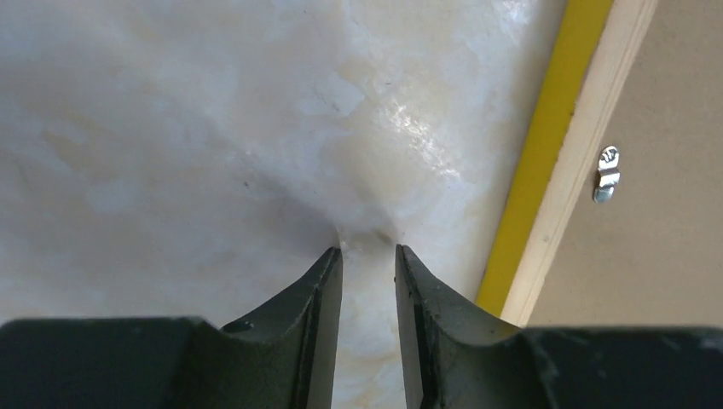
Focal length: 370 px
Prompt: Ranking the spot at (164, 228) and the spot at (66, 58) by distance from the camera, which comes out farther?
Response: spot at (164, 228)

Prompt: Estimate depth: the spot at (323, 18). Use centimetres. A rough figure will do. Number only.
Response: 11

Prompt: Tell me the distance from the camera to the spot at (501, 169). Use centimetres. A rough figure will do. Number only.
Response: 15

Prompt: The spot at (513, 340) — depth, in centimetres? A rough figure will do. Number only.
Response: 3

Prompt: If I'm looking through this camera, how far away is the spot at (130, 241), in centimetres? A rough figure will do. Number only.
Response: 14

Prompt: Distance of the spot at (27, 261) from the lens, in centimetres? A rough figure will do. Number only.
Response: 13

